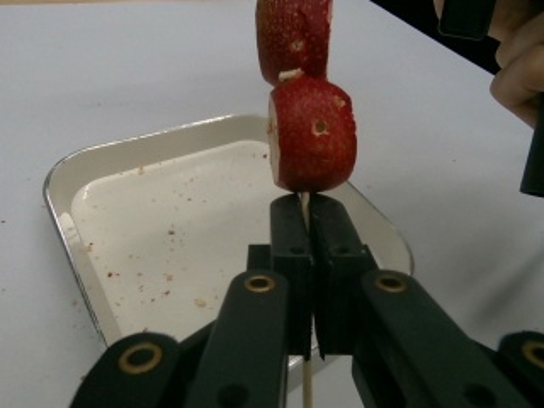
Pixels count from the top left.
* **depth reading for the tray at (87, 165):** 199 mm
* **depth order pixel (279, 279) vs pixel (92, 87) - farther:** pixel (92, 87)
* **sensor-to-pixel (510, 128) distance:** 351 mm
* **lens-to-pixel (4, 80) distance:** 255 mm
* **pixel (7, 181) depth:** 197 mm
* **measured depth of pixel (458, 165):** 290 mm
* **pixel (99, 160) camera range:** 203 mm
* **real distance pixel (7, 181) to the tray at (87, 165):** 44 mm
